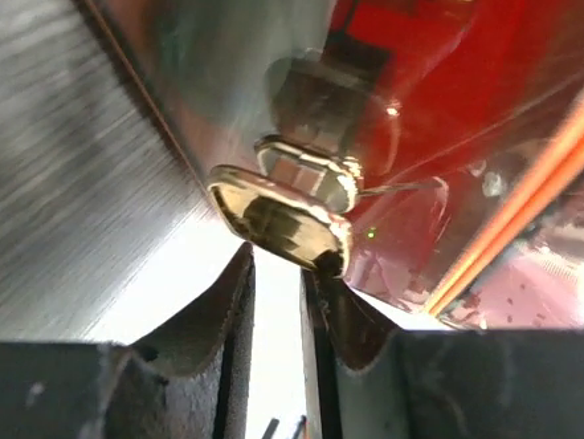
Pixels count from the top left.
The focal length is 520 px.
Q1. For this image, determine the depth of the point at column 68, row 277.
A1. about 4.3 inches

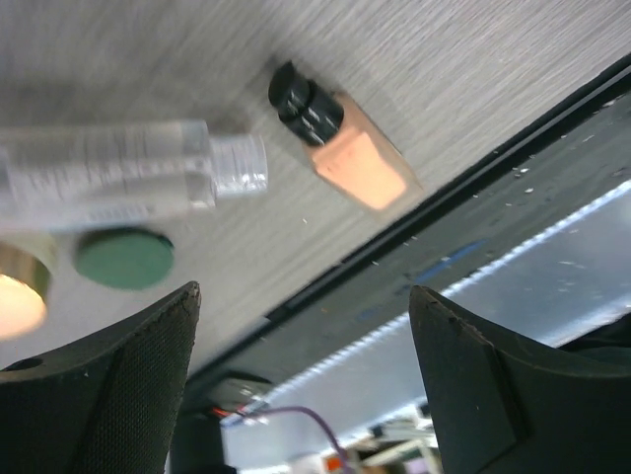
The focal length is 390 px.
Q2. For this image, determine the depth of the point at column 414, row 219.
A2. about 11.3 inches

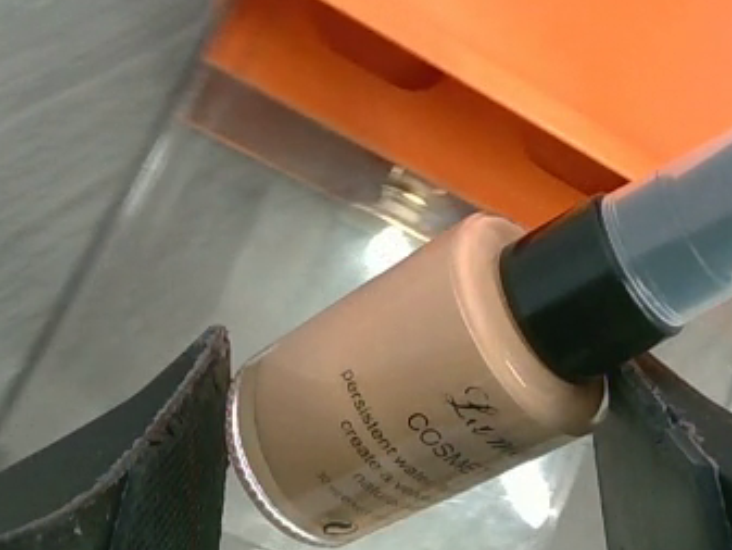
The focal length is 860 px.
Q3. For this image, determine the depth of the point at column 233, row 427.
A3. about 5.4 inches

